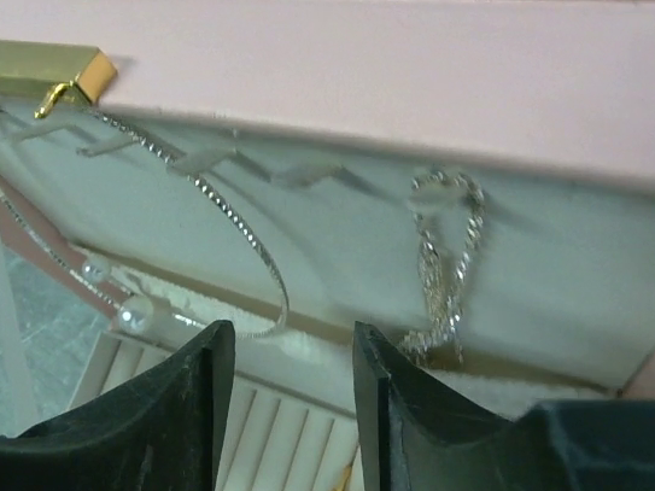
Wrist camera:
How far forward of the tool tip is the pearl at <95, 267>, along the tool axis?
6.8 cm
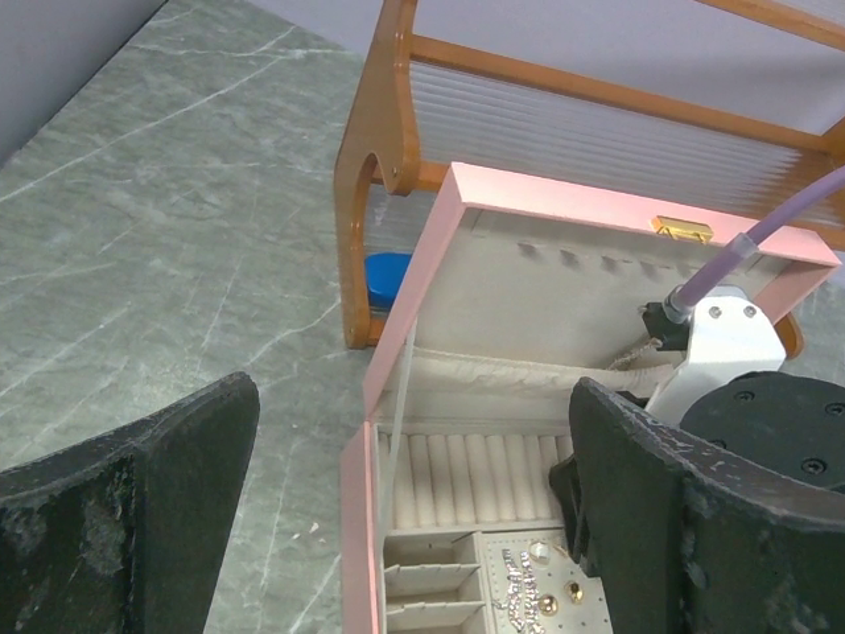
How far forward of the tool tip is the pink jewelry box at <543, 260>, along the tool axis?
13.0 cm
